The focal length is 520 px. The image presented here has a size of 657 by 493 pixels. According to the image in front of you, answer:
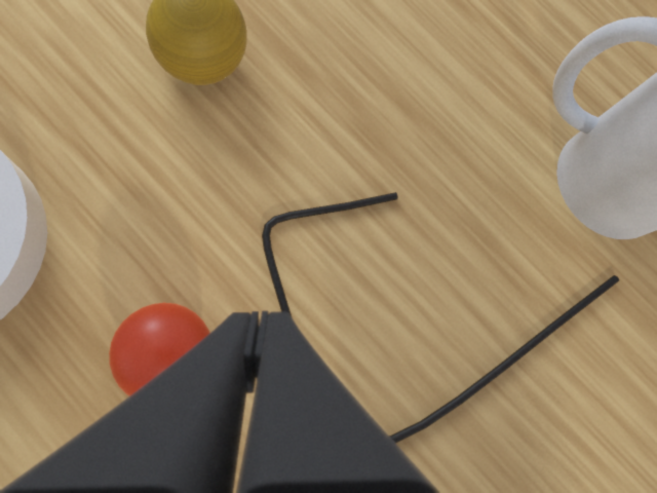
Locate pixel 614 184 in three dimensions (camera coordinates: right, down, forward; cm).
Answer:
(14.3, -3.1, 25.8)

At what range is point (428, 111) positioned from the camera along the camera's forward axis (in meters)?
0.298

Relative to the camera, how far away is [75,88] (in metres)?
0.270

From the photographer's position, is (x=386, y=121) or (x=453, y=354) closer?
(x=453, y=354)

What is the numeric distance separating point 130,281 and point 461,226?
0.174 m

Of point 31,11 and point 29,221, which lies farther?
point 31,11

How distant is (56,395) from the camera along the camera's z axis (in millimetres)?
231

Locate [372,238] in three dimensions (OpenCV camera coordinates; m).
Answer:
(0.023, -0.004, 0.272)

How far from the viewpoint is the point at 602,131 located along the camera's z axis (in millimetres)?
263

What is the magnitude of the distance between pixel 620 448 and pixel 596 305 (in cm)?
7.3

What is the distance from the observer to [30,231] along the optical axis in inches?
9.02

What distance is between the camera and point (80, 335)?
239 millimetres

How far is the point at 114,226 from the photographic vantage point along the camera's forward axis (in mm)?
254

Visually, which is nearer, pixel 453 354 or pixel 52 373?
pixel 52 373

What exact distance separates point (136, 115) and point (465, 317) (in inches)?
7.98

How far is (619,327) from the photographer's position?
0.918 ft

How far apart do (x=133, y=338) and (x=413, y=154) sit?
0.175 meters

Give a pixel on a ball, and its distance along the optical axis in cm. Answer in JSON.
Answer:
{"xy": [196, 38], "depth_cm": 23.9}
